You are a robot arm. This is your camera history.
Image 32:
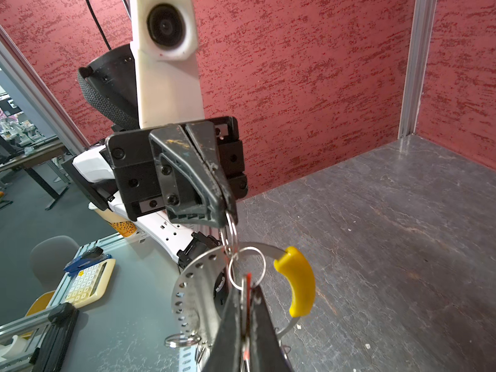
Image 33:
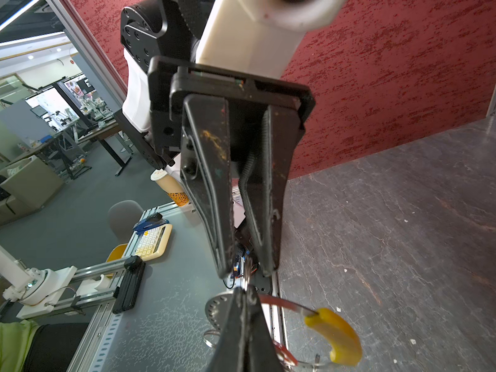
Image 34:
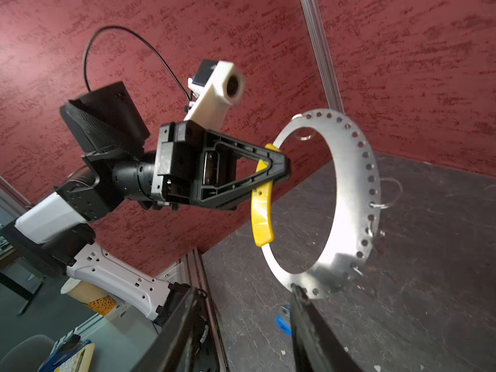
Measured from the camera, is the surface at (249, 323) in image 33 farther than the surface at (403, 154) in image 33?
No.
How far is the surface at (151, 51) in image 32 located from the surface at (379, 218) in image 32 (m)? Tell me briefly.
Around 0.593 m, point to point.
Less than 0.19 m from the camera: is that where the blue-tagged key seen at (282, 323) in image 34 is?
No.
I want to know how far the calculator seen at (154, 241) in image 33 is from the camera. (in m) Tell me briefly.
Close to 0.744 m.
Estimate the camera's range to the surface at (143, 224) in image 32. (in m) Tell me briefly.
Estimated at 0.439 m.
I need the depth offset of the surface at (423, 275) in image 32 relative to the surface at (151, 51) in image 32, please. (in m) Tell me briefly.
Roughly 0.305 m farther from the camera.
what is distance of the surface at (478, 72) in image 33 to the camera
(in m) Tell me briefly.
Depth: 0.591 m.
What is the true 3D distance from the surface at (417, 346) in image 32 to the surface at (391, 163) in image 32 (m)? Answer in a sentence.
I'd say 0.481 m.
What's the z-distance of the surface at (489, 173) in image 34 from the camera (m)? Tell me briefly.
Depth: 0.518 m.
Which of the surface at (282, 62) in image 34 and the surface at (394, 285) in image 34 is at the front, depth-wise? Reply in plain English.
The surface at (394, 285) in image 34, by the look of it.
